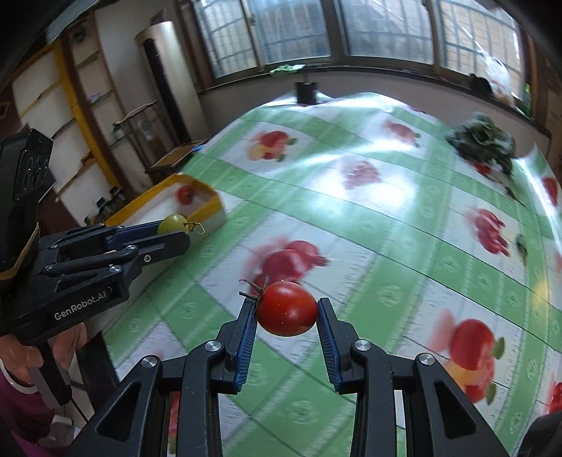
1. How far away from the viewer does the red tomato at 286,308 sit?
Relative to the camera, the red tomato at 286,308 sits at a depth of 10.2 centimeters.
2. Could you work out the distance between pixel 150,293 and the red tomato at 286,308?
Going straight from pixel 150,293 to the red tomato at 286,308 covers 21.7 centimeters.
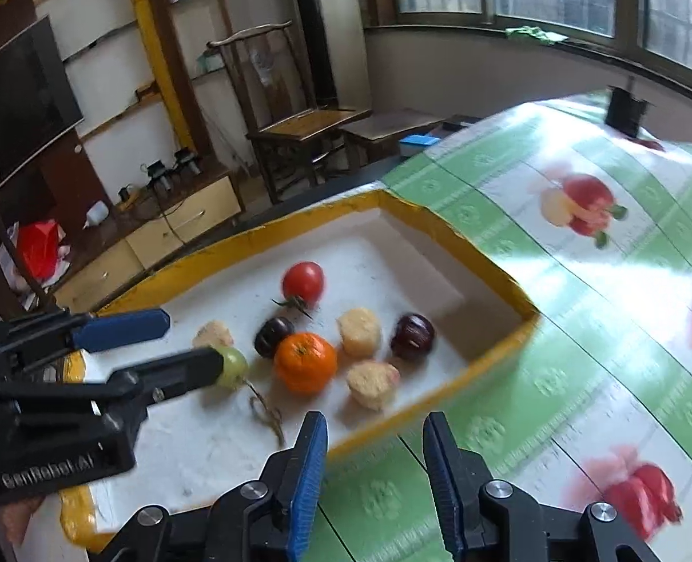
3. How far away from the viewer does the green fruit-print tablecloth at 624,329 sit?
Relative to the camera, the green fruit-print tablecloth at 624,329 sits at a depth of 19.9 centimeters.
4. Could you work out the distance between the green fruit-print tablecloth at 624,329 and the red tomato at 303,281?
Going straight from the green fruit-print tablecloth at 624,329 to the red tomato at 303,281 covers 23.7 centimeters.
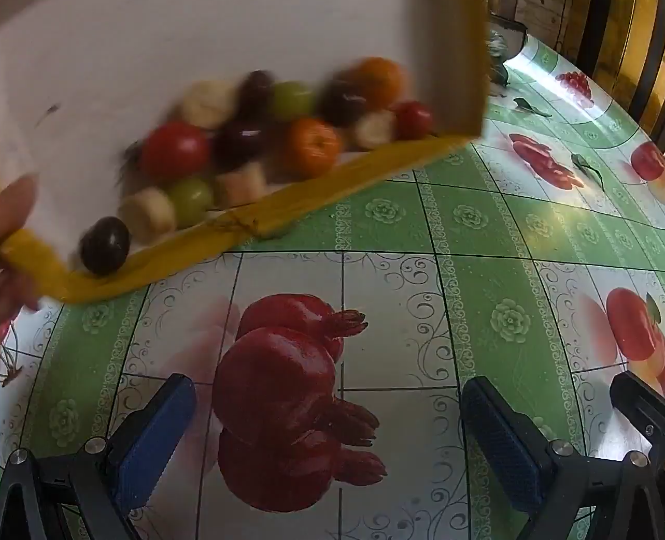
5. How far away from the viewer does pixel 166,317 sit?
Relative to the camera, pixel 166,317 sits at a depth of 13.0 centimeters.
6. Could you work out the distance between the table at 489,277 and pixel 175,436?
Going straight from the table at 489,277 to pixel 175,436 covers 15.2 centimeters.
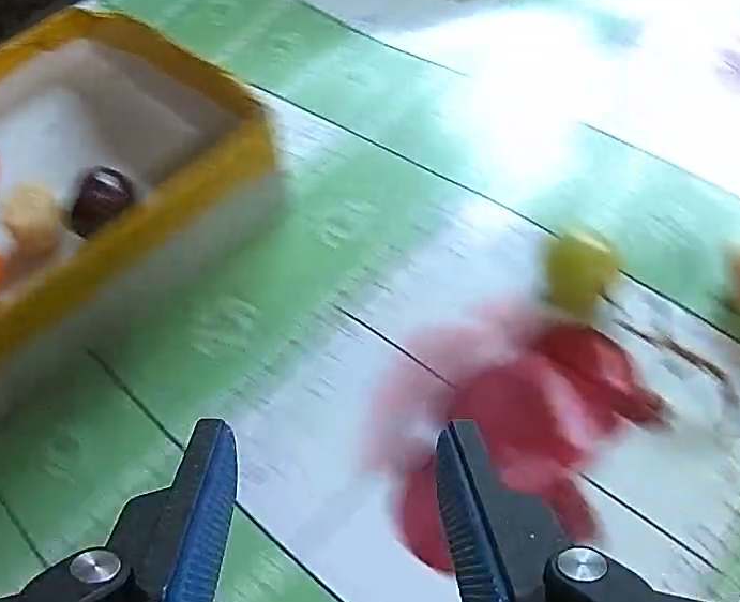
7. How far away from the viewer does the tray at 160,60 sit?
Relative to the camera, the tray at 160,60 sits at a depth of 26.4 centimeters.
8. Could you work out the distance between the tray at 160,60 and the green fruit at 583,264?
Going straight from the tray at 160,60 to the green fruit at 583,264 covers 19.4 centimeters.
